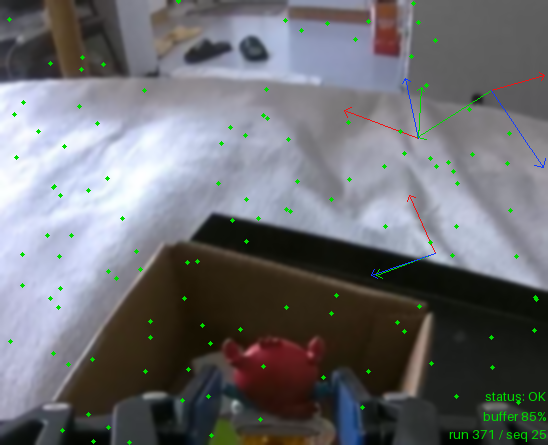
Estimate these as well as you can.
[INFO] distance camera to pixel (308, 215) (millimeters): 448
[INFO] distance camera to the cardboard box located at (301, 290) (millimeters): 244
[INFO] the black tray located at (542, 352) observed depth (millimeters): 294
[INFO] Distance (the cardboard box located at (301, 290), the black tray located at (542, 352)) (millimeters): 203
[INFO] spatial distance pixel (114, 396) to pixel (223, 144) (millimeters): 377
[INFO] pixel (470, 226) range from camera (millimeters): 422
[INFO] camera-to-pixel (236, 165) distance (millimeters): 517
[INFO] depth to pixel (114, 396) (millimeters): 227
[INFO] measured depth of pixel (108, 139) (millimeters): 615
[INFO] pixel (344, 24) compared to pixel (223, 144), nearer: pixel (223, 144)
